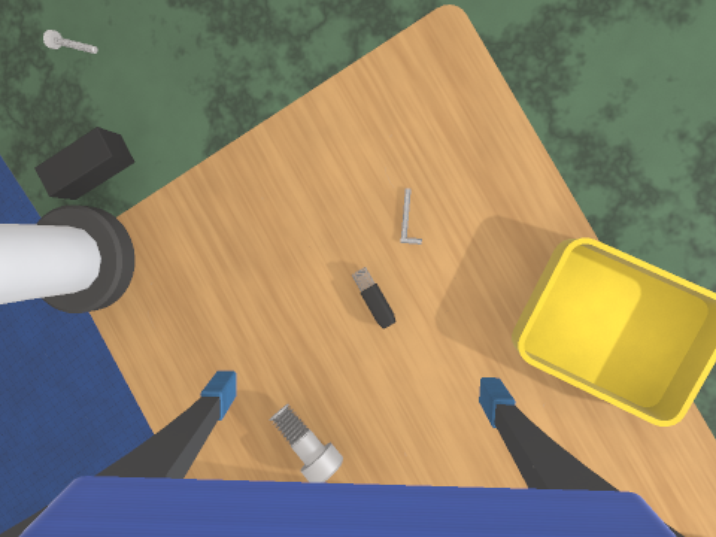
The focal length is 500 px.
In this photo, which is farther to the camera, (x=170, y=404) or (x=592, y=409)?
(x=170, y=404)

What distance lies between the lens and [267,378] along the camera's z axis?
0.404 m

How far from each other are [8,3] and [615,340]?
0.566 m

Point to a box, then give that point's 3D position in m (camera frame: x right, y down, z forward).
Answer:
(84, 164), at (-0.215, -0.081, 0.388)

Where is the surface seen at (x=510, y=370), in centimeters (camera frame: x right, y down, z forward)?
(11.5, 7.7, 37.3)

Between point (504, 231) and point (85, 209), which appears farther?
point (85, 209)

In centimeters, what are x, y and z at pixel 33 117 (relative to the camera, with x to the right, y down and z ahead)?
(-28.1, -13.1, 42.8)

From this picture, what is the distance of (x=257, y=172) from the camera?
0.398 metres

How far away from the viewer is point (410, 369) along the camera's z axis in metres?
0.385

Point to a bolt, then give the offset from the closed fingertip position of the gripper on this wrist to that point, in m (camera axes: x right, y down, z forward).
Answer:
(308, 446), offset (-0.038, 0.097, 0.215)

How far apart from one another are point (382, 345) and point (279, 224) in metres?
0.126

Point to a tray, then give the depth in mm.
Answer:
(624, 330), 356 mm

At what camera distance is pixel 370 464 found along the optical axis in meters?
0.394

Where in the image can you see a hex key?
(406, 221)

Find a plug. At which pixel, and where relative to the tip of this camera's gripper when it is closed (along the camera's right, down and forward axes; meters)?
(375, 299), offset (0.013, -0.015, 0.212)

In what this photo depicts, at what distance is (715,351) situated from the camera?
32.2 centimetres

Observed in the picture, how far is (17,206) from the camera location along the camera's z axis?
44.85 inches

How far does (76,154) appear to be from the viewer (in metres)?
0.389

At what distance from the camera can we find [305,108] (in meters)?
0.389

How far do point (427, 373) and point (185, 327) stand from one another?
20.2 cm

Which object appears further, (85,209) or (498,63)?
(85,209)

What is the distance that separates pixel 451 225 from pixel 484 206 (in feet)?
0.091
